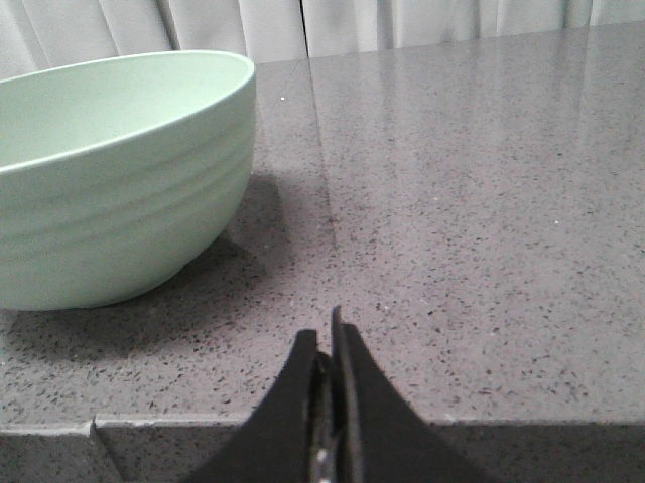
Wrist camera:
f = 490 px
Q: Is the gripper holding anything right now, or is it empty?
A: The gripper looks empty.
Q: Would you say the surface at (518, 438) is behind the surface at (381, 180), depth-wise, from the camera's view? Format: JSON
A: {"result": false}
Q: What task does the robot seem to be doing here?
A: Unclear, maybe approaching the green bowl
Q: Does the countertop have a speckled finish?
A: Yes, it's speckled.
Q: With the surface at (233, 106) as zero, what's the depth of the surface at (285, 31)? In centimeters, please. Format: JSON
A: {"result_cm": 50.2}
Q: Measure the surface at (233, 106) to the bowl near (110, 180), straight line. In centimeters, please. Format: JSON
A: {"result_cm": 6.4}
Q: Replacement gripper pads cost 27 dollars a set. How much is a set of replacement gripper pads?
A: A set costs 27 dollars.
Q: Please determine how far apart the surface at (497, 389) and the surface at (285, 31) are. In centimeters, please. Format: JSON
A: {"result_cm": 64.7}
